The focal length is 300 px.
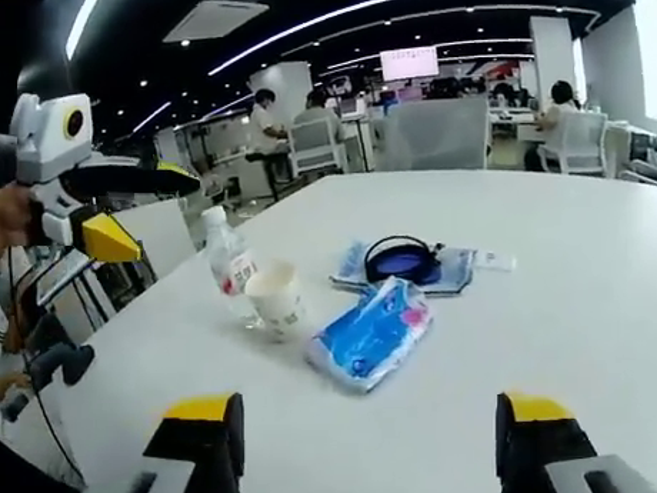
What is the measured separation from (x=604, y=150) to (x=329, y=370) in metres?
2.752

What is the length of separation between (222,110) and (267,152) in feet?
8.983

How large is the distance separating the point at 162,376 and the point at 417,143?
1.144 meters

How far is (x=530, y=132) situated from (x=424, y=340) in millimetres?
2791

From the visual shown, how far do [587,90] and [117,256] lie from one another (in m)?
5.575

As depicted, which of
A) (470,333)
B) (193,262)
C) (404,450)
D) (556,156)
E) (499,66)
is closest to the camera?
(404,450)

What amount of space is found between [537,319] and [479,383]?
0.412ft

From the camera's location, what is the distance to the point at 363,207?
0.799 meters

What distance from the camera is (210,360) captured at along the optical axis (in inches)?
15.19

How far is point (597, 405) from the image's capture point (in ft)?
0.560

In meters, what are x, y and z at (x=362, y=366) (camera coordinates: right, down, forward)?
(0.033, 0.125, 0.296)

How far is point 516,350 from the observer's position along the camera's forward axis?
10.71 inches

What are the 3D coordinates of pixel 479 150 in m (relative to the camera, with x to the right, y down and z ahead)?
(0.531, -0.353, 0.951)

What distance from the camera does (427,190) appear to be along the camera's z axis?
0.822m

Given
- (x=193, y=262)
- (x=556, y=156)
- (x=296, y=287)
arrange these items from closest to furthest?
1. (x=296, y=287)
2. (x=193, y=262)
3. (x=556, y=156)

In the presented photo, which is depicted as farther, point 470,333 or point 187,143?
point 187,143

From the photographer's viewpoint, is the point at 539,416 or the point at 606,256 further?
the point at 606,256

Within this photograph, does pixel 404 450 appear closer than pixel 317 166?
Yes

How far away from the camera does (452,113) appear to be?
1009 mm

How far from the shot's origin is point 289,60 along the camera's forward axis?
17.057ft

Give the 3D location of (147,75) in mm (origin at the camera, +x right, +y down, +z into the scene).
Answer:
(-3053, -2833, 3734)

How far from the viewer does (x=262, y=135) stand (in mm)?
3606

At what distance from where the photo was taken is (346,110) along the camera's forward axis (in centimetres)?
356.4
